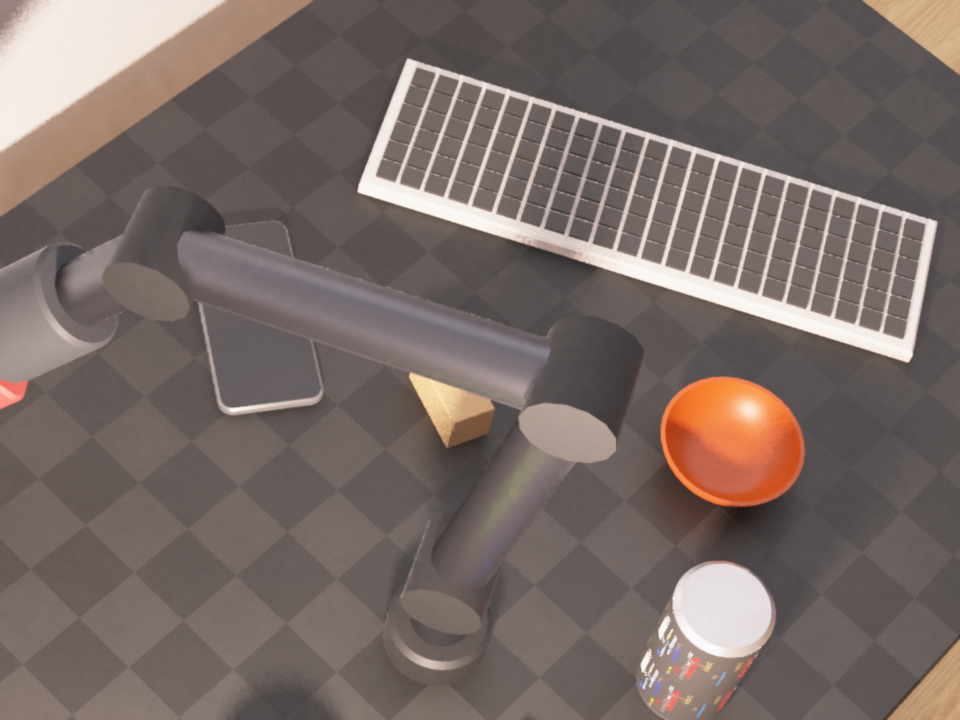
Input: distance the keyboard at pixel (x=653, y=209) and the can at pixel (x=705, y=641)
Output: 0.42 m
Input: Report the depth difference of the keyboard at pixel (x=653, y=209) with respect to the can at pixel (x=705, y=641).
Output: 0.30 m
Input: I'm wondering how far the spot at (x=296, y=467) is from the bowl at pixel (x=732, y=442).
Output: 0.32 m
